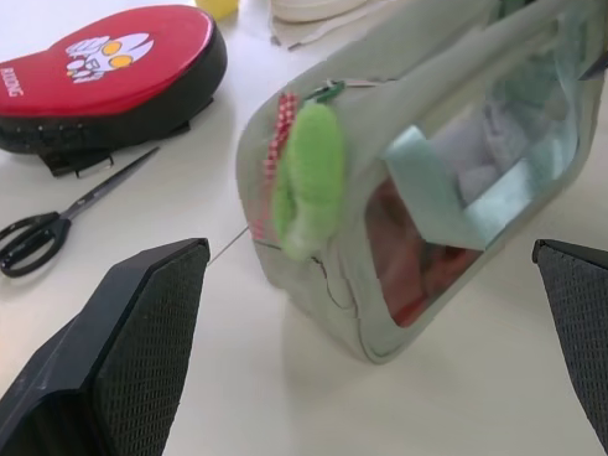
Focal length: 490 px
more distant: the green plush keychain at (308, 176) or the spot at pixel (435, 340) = spot at pixel (435, 340)
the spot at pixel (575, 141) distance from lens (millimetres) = 296
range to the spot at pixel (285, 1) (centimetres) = 57.0
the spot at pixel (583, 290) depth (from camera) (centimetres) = 8.4
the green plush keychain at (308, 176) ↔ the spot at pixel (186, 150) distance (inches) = 12.0
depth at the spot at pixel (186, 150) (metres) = 0.468
